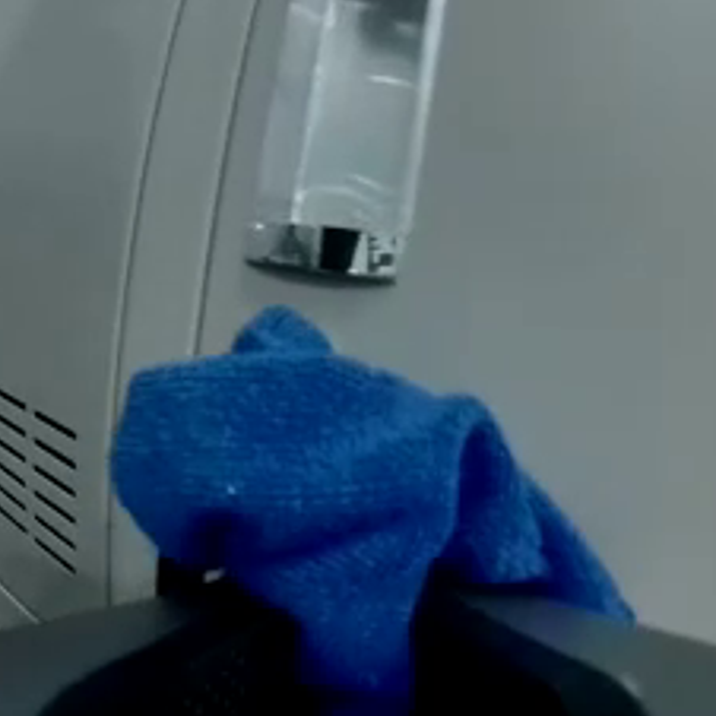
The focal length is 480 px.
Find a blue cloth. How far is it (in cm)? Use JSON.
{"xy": [312, 473], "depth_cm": 7.3}
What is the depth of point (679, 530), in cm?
7.8
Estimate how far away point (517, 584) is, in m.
0.082
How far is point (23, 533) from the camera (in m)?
0.171
